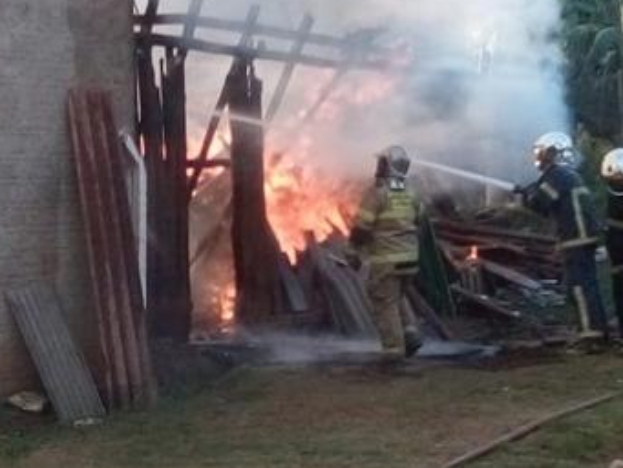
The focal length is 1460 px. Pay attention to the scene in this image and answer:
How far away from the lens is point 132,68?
12245mm

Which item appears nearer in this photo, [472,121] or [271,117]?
[271,117]

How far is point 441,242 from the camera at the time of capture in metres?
16.0

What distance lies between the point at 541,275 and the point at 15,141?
23.2 ft

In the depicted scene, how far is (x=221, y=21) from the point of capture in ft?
43.3

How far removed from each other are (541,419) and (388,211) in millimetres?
3456

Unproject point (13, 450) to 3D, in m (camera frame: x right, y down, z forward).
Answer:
(-1.99, 1.45, 9.60)

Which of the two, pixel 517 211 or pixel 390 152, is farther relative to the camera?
pixel 517 211

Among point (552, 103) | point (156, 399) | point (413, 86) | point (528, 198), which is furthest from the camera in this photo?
point (552, 103)

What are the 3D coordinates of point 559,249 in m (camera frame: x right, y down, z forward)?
(2.22, 0.15, 13.35)

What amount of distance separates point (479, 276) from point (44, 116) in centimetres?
599

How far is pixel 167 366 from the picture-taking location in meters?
12.2

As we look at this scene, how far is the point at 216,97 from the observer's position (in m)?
14.8

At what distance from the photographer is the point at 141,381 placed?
37.1ft

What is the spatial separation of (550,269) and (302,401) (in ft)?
19.6

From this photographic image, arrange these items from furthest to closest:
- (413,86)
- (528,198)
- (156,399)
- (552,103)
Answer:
(552,103) > (413,86) > (528,198) > (156,399)

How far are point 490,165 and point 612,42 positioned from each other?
297cm

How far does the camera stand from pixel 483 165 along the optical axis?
18.0 meters

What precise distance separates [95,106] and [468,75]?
640 cm

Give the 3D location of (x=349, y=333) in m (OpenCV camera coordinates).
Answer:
(0.38, 0.99, 14.52)

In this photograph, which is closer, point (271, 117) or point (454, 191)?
point (271, 117)

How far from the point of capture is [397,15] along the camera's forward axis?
17.5 m

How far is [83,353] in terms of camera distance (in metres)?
11.5
